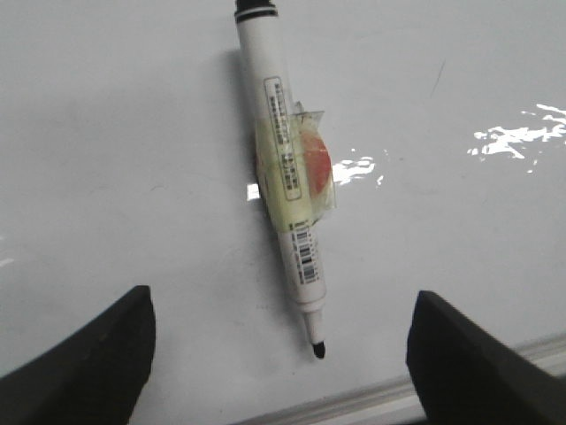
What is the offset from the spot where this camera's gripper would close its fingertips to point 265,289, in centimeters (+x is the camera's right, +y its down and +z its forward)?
(-0.7, 0.8, 7.2)

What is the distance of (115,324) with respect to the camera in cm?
9.0

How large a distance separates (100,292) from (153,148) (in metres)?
0.061

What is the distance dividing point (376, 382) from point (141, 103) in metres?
0.159

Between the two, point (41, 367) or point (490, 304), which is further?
point (490, 304)

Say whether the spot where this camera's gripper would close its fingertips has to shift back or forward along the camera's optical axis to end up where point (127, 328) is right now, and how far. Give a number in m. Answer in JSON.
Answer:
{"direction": "back", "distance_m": 0.023}

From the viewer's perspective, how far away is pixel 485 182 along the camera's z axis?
20.2 centimetres

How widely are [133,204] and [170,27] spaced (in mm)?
71

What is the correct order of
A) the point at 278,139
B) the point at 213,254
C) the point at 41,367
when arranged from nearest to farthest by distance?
the point at 41,367, the point at 278,139, the point at 213,254

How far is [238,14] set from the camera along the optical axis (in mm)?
151

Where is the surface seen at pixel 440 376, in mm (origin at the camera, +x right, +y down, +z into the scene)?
(34, 39, 95)

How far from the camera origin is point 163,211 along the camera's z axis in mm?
178

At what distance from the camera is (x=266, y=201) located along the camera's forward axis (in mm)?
173

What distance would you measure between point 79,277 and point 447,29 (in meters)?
0.185

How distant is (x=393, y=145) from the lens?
7.57 inches

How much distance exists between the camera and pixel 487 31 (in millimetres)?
195

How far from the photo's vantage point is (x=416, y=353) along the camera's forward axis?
108 mm

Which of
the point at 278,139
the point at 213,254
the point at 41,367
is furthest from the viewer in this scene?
the point at 213,254

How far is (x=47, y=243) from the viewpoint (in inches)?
6.74

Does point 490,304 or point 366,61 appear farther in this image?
point 490,304

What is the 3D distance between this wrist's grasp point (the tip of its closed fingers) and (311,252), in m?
0.053

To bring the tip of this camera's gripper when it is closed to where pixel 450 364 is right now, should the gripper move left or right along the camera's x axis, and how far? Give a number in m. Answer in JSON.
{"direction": "right", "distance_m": 0.035}

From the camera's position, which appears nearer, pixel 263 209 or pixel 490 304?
pixel 263 209

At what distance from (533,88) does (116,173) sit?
0.187 m

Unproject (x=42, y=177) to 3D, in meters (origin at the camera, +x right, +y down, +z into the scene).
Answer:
(-0.092, -0.007, 0.169)

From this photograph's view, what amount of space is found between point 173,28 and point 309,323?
128mm

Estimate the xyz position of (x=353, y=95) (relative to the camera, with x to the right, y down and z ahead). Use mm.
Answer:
(30, -43, 187)
